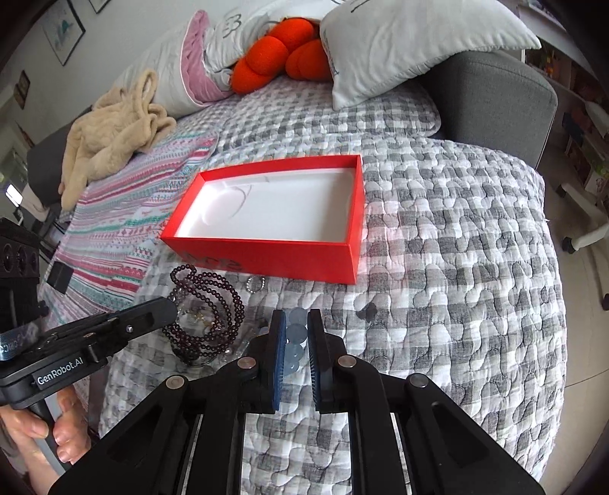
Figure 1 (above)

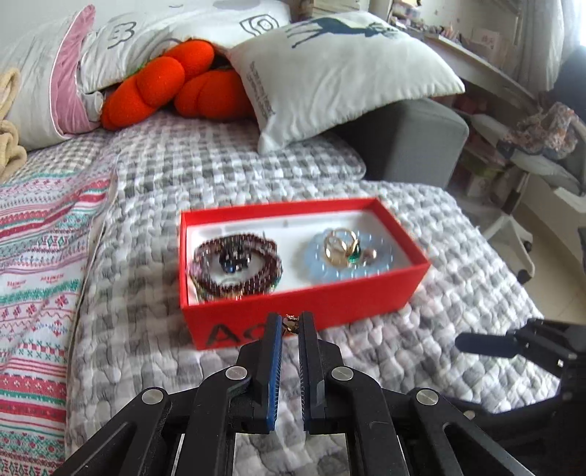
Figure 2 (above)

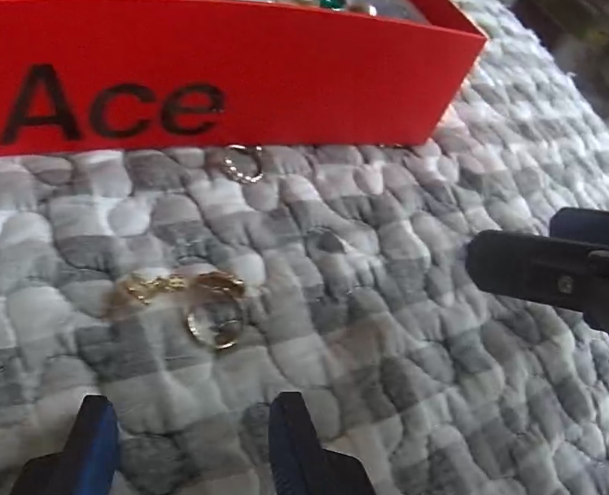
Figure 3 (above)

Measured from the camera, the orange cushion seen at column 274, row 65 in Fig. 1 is 0.490 m away.
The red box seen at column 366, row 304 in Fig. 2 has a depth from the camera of 0.195 m.
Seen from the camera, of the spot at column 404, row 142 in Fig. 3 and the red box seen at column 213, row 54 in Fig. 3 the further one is the spot at column 404, row 142 in Fig. 3.
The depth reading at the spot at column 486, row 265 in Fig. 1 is 0.153 m.
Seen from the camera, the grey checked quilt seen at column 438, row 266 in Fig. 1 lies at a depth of 0.168 m.
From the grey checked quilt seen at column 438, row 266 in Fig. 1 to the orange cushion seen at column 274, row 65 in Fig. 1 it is 0.659 m.
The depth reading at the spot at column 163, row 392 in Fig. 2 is 0.065 m.
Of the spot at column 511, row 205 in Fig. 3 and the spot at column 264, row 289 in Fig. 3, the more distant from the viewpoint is the spot at column 511, row 205 in Fig. 3.
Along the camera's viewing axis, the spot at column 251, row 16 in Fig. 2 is 0.587 m out.
